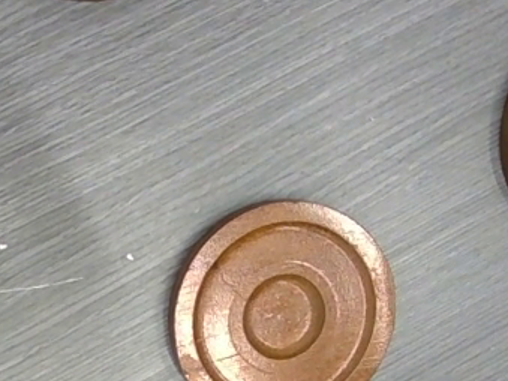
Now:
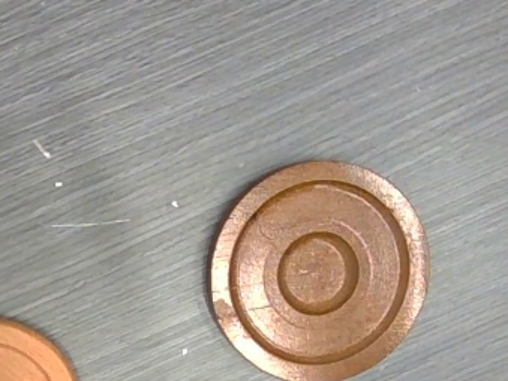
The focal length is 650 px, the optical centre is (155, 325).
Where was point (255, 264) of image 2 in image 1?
[219, 314]
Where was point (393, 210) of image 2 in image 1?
[356, 246]
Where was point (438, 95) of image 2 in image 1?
[392, 123]
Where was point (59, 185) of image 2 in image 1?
[3, 247]
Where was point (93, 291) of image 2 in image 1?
[50, 356]
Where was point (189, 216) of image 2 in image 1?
[146, 268]
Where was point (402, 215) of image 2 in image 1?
[365, 250]
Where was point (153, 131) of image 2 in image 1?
[101, 182]
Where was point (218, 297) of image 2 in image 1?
[184, 352]
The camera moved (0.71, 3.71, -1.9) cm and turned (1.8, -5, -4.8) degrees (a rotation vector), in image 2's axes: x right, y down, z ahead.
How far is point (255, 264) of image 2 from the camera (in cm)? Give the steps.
Same point in image 1: (219, 314)
Lens distortion: small
Corrected for the turn = (219, 314) rotated by (-1.8, 5, 4.8) degrees = (277, 342)
Shift in y = 342 - 264 = 78 px
Pixels from centre = 342 - 325 = 17 px
Depth = (focal length * move down - pixels from centre * move ahead) / shift = (650 * 3.71 - 17 * (-1.9)) / 78 = (2411.5 - (-32.3)) / 78 = 2443.8 / 78 = 31.3 cm
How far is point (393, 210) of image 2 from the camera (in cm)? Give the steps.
Same point in image 1: (356, 246)
Lens distortion: small
Corrected for the turn = (356, 246) rotated by (-1.8, 5, 4.8) degrees = (425, 284)
Shift in y = 284 - 210 = 74 px
Pixels from centre = 284 - 325 = -41 px
Depth = (focal length * move down - pixels from centre * move ahead) / shift = (650 * 3.71 - (-41) * (-1.9)) / 74 = (2411.5 - 77.9) / 74 = 2333.6 / 74 = 31.5 cm
